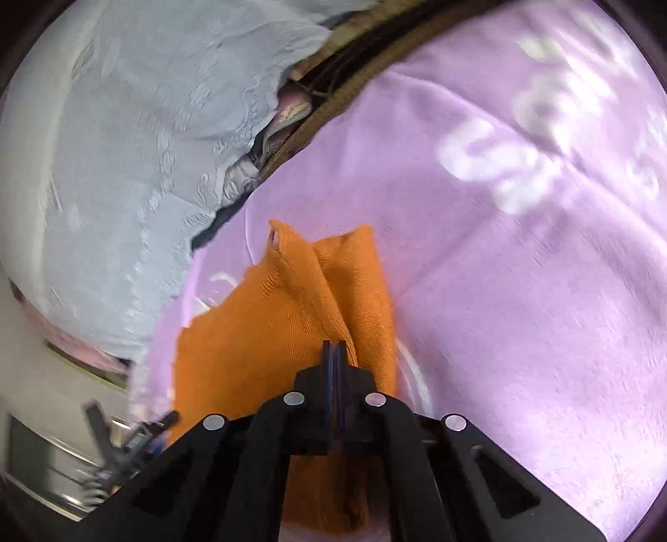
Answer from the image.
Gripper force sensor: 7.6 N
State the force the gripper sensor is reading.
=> The gripper force sensor reads 7.6 N.
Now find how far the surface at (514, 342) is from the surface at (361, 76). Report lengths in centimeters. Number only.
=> 43.1
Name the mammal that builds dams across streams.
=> The beaver
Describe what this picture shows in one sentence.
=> A black gripper is positioned over a crumpled orange fabric item on a lilac cloth with white printing, with pale embroidered fabric off to the upper left.
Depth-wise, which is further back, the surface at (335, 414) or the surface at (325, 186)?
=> surface at (325, 186)
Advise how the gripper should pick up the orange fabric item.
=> Pinch a raised fold gently and lift slowly so the fabric doesn't snag or stretch.
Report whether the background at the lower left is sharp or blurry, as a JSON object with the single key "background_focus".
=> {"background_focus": "blurry"}
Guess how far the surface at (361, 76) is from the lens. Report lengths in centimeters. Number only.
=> 31.3
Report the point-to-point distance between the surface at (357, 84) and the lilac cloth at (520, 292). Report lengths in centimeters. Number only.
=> 41.0
